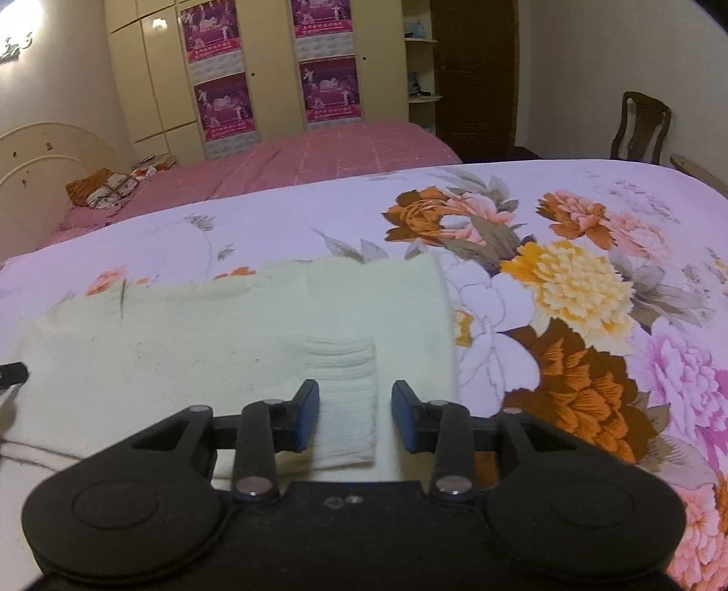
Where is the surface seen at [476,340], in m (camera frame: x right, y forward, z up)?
(0.072, 0.196, -0.018)

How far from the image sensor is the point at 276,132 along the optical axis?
212.4cm

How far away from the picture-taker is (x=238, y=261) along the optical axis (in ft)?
0.943

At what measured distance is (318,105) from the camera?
6.697 ft

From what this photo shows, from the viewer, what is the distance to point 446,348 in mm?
178

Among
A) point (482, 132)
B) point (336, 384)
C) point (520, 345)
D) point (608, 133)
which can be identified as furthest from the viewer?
point (482, 132)

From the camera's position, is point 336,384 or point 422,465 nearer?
point 422,465

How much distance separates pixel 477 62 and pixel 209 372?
10.481ft

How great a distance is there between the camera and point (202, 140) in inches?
81.00

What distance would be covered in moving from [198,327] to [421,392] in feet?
0.528

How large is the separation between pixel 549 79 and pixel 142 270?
3198 mm

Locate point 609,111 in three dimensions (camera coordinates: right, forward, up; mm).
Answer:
(1746, 1532, 1377)

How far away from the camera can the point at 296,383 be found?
161mm

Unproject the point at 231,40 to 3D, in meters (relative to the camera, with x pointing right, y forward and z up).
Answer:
(-0.836, 1.601, 1.803)

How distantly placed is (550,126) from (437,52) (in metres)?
1.162

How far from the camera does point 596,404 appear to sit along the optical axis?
150 mm

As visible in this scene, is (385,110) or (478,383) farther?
(385,110)

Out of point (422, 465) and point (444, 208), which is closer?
point (422, 465)

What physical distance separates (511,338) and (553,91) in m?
3.055

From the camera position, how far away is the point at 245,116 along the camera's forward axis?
2.007 m

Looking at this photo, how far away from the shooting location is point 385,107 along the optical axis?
211.0cm

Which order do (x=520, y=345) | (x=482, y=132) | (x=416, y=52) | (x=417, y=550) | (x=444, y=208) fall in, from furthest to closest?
(x=482, y=132) > (x=416, y=52) > (x=444, y=208) > (x=520, y=345) > (x=417, y=550)

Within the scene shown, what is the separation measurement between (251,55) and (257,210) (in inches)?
85.53
